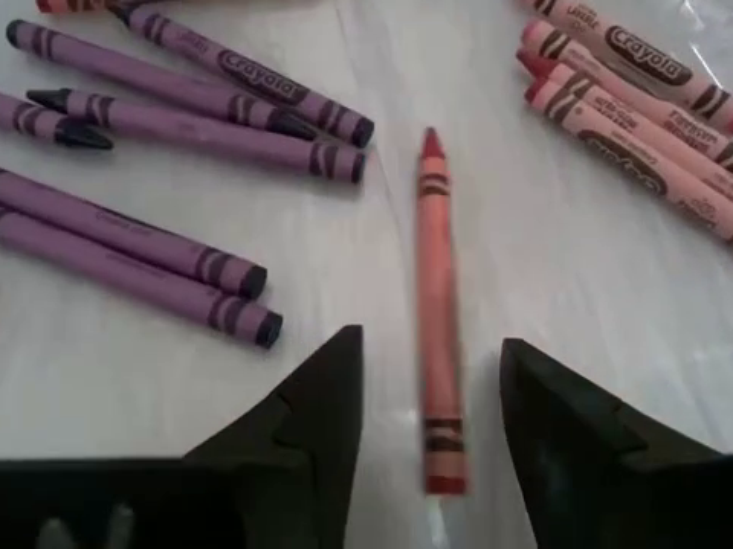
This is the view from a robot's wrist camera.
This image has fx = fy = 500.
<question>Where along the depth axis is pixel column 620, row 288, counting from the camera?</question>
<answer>The camera is 12 cm from pixel column 620, row 288.</answer>
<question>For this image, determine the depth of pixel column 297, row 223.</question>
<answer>Looks like 12 cm.</answer>
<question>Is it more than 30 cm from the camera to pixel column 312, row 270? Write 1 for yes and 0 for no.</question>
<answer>0</answer>
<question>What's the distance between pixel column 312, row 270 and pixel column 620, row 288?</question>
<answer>That's roughly 8 cm.</answer>
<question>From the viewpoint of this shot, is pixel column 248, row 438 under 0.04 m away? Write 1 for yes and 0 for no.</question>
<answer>0</answer>
